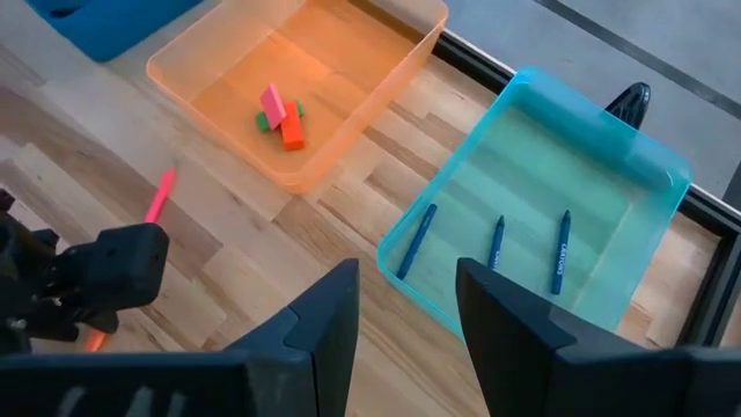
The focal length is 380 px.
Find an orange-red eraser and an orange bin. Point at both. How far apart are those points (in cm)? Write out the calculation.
Orange-red eraser: at (292, 131), depth ≈ 38.7 cm
Orange bin: at (340, 51), depth ≈ 44.1 cm
Offset in the image plane ≈ 11.5 cm
Depth offset = 44.1 − 38.7 = 5.4 cm
Distance = √(offset in the image plane² + depth offset²) = √(11.5² + 5.4²) = 12.7 cm
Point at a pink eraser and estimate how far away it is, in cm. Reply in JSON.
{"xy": [273, 108], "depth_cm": 38.5}
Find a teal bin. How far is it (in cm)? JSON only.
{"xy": [551, 158], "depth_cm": 41.2}
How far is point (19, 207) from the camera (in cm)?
35.4
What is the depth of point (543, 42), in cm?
159.4
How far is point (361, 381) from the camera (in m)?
0.325
